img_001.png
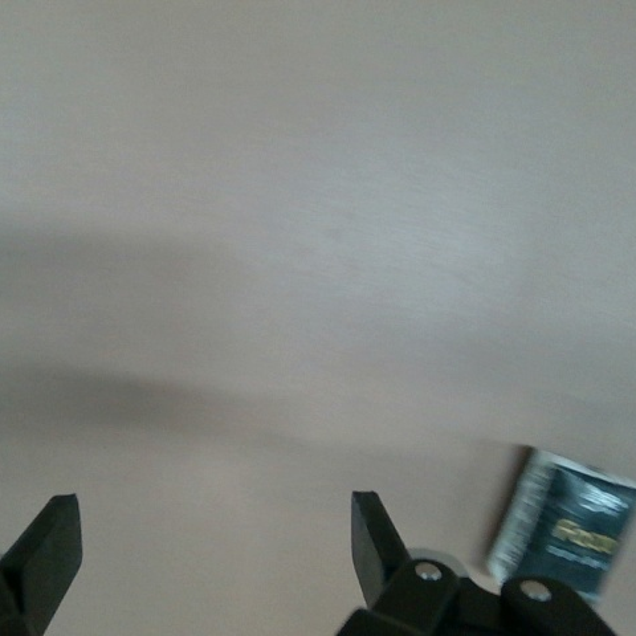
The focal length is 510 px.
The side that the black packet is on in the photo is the right.
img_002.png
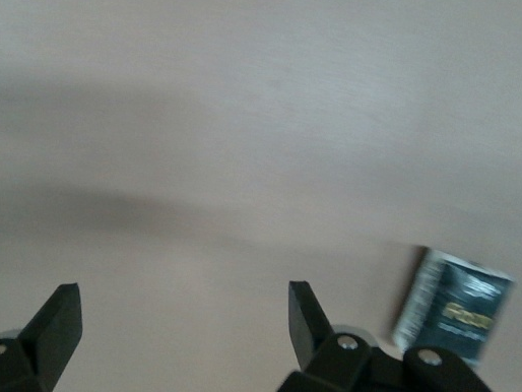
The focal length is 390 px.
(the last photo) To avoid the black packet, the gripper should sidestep left.
